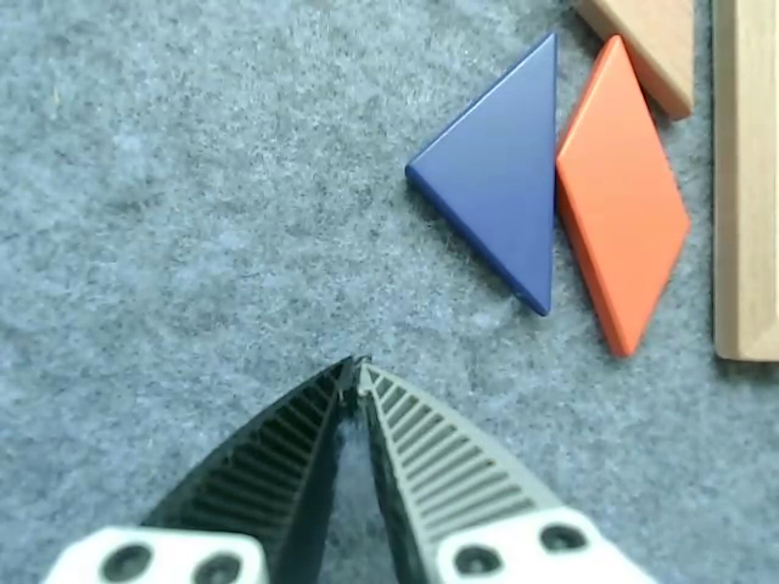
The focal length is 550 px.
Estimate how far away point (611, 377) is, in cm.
13.4
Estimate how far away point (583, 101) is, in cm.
12.8
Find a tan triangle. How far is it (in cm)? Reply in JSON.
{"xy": [651, 37], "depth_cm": 12.7}
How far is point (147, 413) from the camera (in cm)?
12.9
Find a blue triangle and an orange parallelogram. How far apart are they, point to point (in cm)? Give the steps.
Blue triangle: pixel (499, 195), depth ~ 12.5 cm
Orange parallelogram: pixel (621, 202), depth ~ 12.7 cm
Difference across the image ~ 2.8 cm
Depth difference = 12.7 - 12.5 = 0.2 cm
Total distance = sqrt(difference across the image**2 + depth difference**2) = sqrt(2.8**2 + 0.2**2) = 2.8 cm
